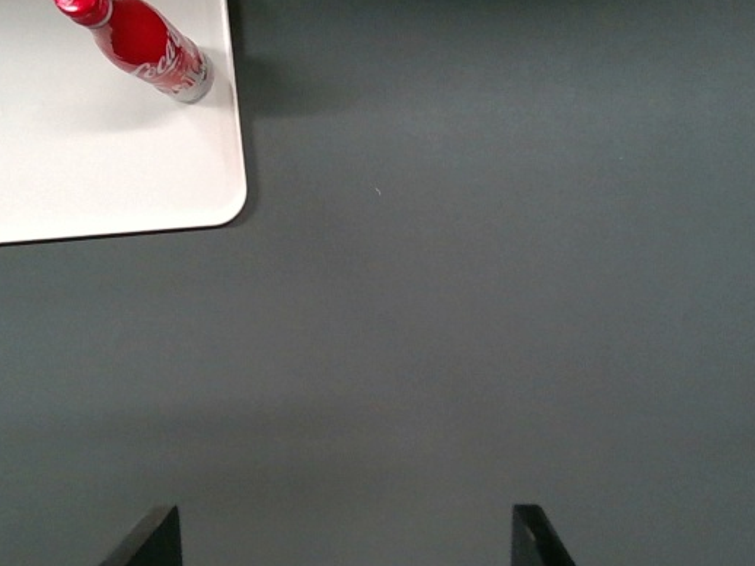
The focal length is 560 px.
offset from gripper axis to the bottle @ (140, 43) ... 16.0 centimetres left; 22.0 centimetres up
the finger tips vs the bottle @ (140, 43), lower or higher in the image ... lower
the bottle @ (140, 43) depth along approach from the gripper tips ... 27.4 centimetres
